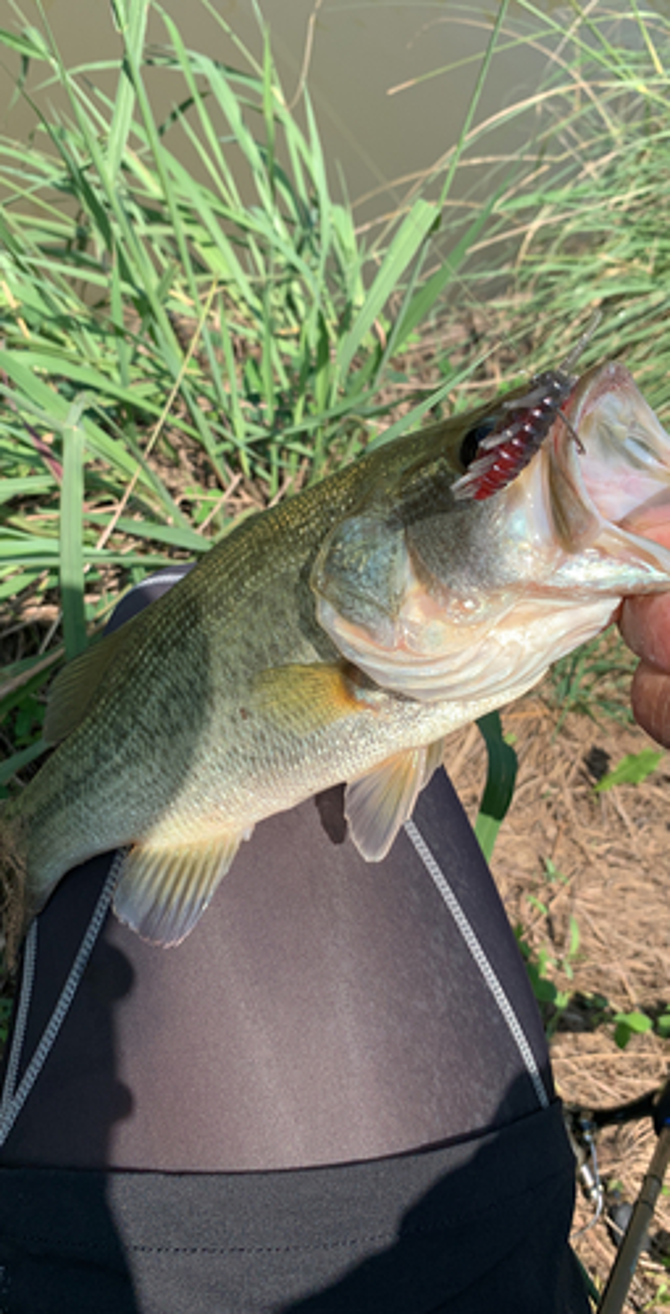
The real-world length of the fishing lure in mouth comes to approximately 6.0 cm.
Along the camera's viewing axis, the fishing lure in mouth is 22.7 cm out.
